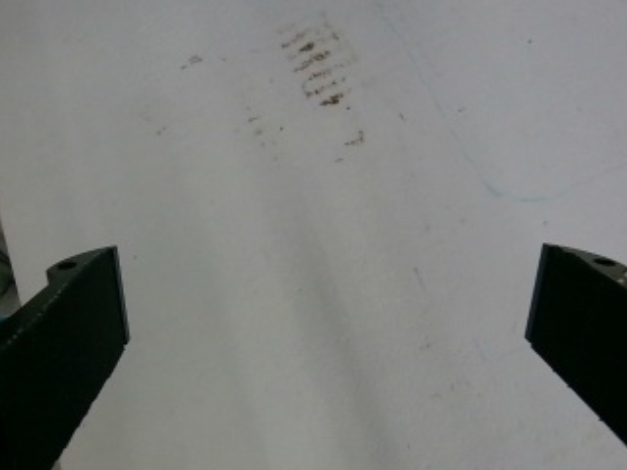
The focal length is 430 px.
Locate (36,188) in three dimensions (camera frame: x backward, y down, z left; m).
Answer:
(-0.275, -0.031, 0.189)

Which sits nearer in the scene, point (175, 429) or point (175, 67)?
point (175, 429)

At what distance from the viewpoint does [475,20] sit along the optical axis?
0.304m

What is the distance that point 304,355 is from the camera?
0.250 meters

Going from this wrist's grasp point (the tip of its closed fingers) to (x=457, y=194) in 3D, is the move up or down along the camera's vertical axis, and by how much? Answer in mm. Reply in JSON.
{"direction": "up", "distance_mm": 31}

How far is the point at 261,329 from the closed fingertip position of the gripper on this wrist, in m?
0.152

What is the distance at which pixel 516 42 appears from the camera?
30.0cm

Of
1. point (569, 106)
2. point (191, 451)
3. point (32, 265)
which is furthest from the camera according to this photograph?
point (569, 106)

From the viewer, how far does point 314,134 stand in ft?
0.931

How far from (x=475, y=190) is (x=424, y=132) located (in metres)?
0.050

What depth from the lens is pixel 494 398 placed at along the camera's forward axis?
9.64 inches

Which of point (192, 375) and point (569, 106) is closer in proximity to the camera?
point (192, 375)

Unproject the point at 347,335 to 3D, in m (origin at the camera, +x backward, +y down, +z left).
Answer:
(-0.253, 0.059, -0.020)

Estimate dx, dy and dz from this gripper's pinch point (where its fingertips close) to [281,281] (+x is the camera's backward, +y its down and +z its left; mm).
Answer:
(-147, 22, 20)

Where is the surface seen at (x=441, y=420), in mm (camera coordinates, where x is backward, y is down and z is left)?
(-242, 103, -71)

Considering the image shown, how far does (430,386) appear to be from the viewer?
24.6 cm

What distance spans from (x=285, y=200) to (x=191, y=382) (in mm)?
125

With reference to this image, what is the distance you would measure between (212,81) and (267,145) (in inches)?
2.52

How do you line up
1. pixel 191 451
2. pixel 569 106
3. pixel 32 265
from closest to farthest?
1. pixel 191 451
2. pixel 32 265
3. pixel 569 106

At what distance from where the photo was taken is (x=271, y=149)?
281 mm

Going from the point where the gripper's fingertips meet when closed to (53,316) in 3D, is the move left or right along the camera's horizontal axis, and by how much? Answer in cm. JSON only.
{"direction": "left", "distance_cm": 4.3}

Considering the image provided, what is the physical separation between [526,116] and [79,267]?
0.949ft

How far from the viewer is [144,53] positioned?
299 mm

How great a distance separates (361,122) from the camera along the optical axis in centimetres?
28.6

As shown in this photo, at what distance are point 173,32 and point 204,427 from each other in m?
0.270

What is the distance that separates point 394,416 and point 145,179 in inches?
8.36
